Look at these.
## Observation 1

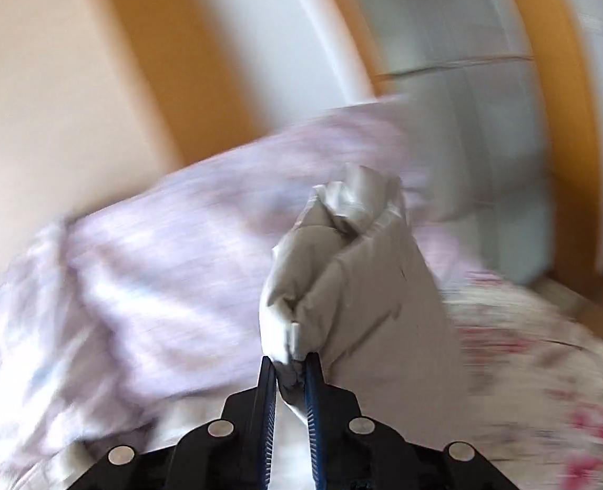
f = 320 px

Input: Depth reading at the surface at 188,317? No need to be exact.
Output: 417 mm
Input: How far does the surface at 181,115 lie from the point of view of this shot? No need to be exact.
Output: 485 mm
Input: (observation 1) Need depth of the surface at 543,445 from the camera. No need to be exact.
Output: 209 mm
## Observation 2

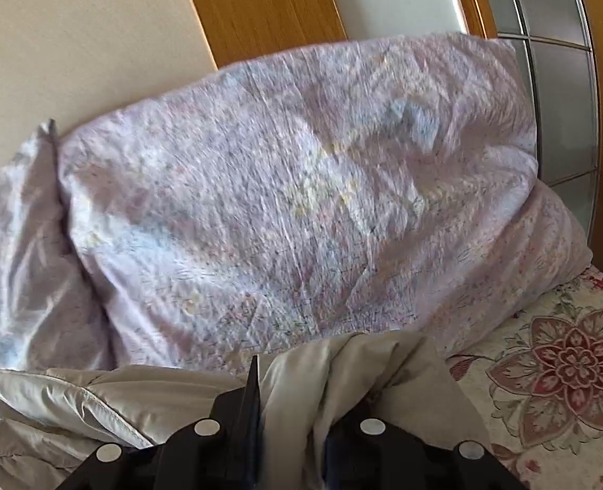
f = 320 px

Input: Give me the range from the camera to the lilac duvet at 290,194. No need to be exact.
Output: 253 mm
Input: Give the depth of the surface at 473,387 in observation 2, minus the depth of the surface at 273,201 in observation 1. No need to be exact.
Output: -190 mm
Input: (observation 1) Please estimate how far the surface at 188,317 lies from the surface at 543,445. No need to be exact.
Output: 462 mm
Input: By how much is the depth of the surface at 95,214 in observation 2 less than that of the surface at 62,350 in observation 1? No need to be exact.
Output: 141 mm
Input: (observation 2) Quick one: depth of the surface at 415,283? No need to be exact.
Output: 265 mm
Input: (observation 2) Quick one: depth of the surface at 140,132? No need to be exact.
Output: 273 mm
